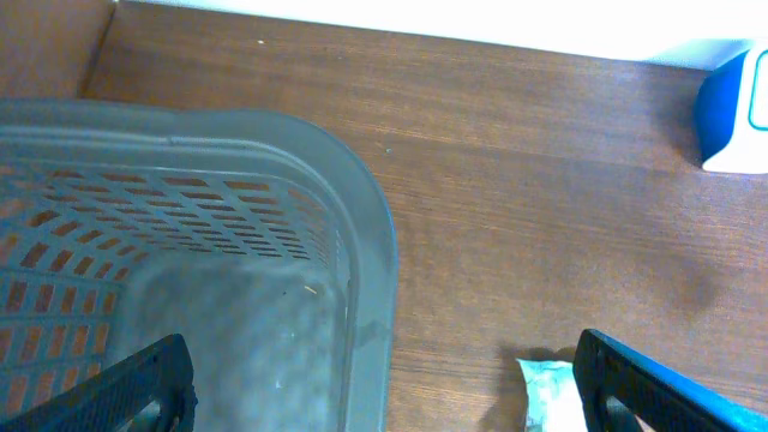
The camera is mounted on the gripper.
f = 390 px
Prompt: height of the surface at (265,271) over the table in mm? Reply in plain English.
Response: Its height is 17mm.

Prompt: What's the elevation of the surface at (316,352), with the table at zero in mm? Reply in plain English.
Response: Its height is 16mm.

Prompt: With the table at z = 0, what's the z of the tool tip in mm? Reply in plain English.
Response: The tips are 343mm up.

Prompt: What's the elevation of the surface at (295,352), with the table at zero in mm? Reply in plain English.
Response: Its height is 16mm.

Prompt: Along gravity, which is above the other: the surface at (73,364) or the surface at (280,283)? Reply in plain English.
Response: The surface at (73,364) is higher.

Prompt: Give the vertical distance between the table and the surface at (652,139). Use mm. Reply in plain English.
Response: Its height is 0mm.

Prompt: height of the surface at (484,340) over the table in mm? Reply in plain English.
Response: Its height is 0mm.

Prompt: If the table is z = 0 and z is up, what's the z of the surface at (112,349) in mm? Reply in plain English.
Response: Its height is 23mm.

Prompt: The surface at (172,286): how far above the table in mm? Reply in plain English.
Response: It's 17mm up.

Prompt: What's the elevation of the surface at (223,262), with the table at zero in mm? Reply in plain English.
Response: It's 20mm up.

